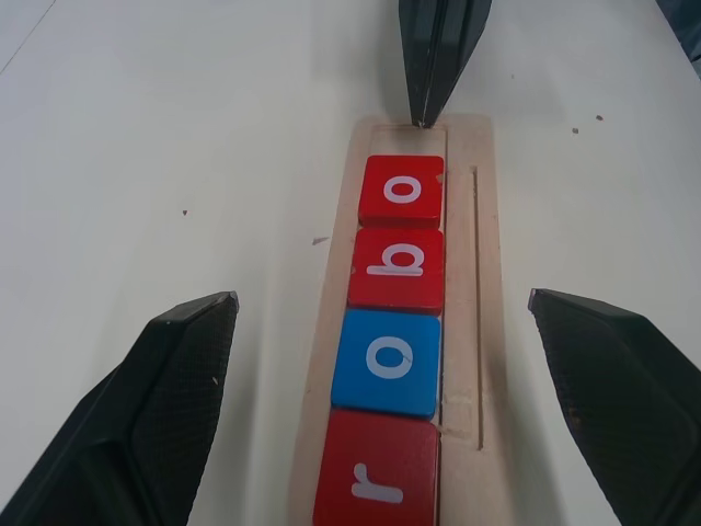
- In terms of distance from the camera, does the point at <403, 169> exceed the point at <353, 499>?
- Yep.
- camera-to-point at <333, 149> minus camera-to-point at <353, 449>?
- ~0.077m.
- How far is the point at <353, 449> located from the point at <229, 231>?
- ~0.099m.
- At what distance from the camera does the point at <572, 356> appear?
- ~0.085m.
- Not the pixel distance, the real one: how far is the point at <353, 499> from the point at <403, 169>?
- ~0.103m.
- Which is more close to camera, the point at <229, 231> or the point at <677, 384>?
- The point at <677, 384>.
